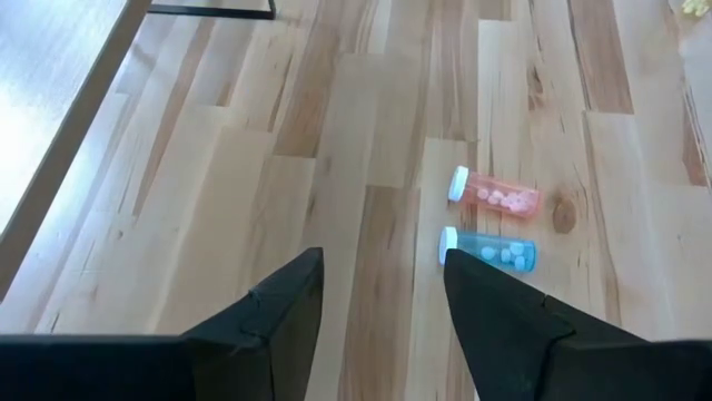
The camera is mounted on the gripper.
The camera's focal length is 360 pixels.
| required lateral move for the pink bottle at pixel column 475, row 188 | Right |
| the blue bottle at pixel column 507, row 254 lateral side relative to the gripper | Right |
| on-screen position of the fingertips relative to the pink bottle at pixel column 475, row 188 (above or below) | Below |
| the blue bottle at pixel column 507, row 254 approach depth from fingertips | 5 inches |
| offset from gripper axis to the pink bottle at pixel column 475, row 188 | 3 inches to the right, 1 inch down |
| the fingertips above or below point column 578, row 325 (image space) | Above |
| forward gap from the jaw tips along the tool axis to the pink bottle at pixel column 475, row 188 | 7 inches |
